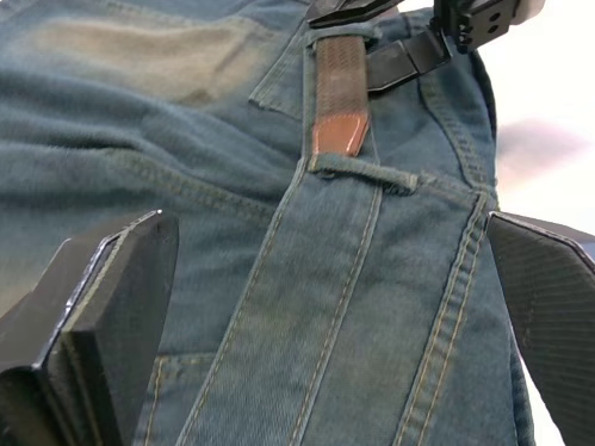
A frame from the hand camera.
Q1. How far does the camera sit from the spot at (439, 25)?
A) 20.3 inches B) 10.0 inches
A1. B

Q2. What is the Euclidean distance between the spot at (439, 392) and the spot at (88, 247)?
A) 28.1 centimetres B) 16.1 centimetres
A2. B

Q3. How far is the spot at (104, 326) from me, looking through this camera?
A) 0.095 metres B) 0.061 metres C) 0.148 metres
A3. B

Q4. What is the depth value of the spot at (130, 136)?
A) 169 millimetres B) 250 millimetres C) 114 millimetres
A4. B

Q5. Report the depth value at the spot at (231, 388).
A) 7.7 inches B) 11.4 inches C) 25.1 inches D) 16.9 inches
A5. A

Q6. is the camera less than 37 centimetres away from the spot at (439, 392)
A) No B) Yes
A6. B

